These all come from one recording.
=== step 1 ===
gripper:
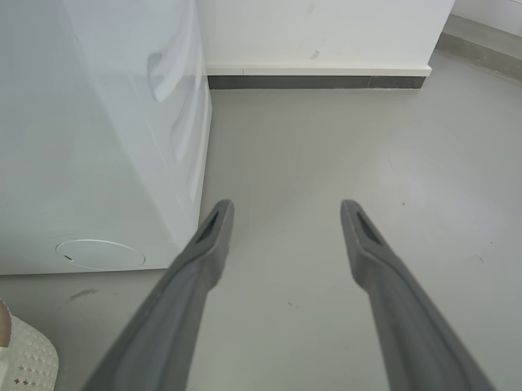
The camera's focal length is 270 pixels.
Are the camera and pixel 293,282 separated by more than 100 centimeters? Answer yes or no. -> No.
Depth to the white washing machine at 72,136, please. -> Approx. 23.3 centimeters.
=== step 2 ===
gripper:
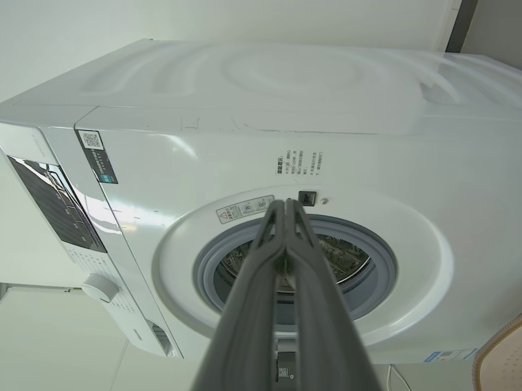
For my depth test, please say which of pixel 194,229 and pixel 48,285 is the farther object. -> Pixel 48,285.
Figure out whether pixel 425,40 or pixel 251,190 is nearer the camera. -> Pixel 251,190.
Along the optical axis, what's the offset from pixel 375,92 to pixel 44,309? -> Approx. 98.3 centimeters.
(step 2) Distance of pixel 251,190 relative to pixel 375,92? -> Approx. 22.7 centimeters.
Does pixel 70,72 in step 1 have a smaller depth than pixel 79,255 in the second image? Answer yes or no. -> Yes.
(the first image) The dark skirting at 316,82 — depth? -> Approx. 83.3 centimeters.
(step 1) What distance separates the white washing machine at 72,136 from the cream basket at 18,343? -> Approx. 24.7 centimeters.
